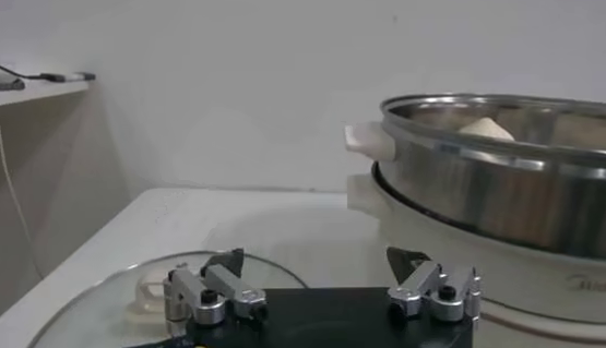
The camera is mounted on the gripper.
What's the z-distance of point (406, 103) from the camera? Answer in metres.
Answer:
0.435 metres
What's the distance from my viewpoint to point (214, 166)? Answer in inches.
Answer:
27.8 inches
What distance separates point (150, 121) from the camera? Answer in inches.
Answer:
26.7 inches
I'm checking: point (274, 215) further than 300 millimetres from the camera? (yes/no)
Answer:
yes
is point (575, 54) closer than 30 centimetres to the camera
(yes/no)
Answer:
no
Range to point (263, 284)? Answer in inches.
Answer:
17.1 inches
